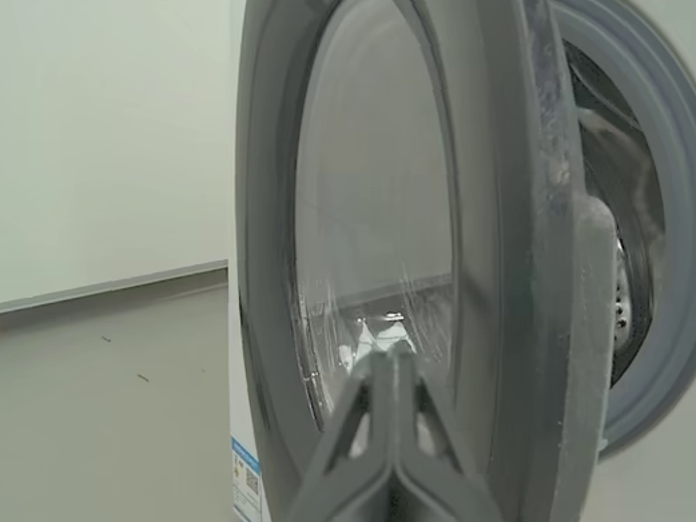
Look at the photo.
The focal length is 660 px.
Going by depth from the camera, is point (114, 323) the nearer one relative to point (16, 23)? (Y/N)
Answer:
N.
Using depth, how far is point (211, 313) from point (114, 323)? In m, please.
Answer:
0.20 m.
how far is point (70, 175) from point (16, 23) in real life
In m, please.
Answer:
0.24 m.
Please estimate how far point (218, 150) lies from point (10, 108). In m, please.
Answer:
0.36 m.
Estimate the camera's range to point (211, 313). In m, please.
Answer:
1.47 m.
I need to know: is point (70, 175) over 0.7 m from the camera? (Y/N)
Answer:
Y.
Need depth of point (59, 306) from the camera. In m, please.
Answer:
1.35 m.
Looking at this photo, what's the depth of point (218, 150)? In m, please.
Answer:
1.33 m.
